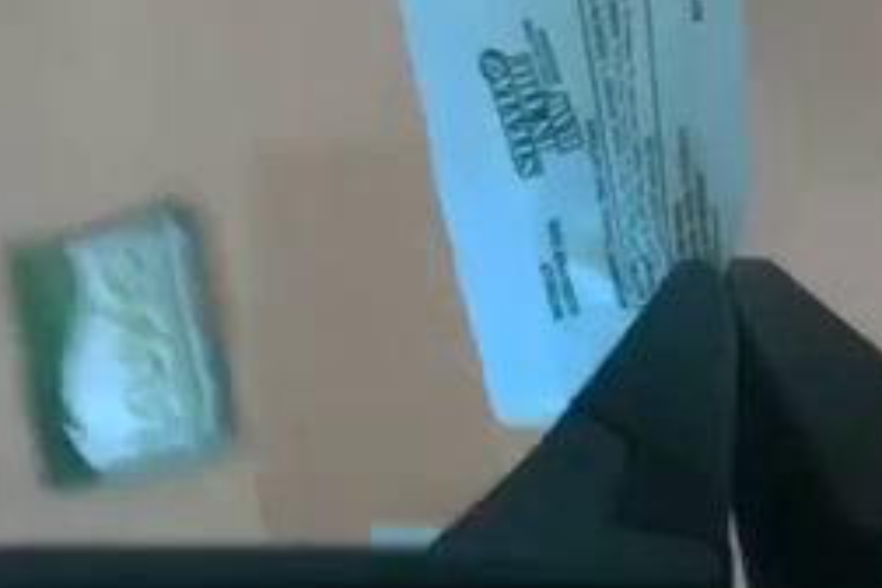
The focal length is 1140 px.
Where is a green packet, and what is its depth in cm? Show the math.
Position in the image: (110, 285)
Edges: (95, 230), (140, 474)
Apparent size = sqrt((140 - 95)**2 + (474 - 230)**2) = 248 px
Physical size ~ 5.2 cm
Distance from the camera = focal length * physical size / apparent size = 1140 * 5.2 / 248 = 23.9 cm
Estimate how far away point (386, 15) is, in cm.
25.1
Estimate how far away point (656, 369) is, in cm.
8.1
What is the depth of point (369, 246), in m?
0.236
